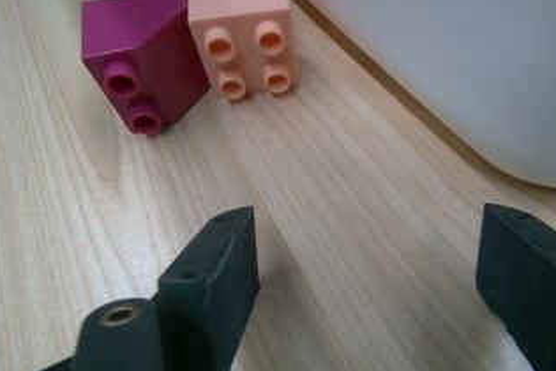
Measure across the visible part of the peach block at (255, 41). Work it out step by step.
Actual size ≈ 3.1 cm
Opposite edges: (198, 48), (294, 38)
Size in pixels = sqrt((294 - 198)^2 + (48 - 38)^2) = 97 px
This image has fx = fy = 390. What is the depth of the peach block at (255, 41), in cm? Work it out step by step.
Depth = focal length * actual size / size in pixels = 390 * 3.1 / 97 = 12.5 cm
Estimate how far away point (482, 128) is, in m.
0.108
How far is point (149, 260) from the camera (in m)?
0.110
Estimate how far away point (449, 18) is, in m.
0.098
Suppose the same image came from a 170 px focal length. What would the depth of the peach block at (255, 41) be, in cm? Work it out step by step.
Depth = focal length * actual size / size in pixels = 170 * 3.1 / 97 = 5.4 cm
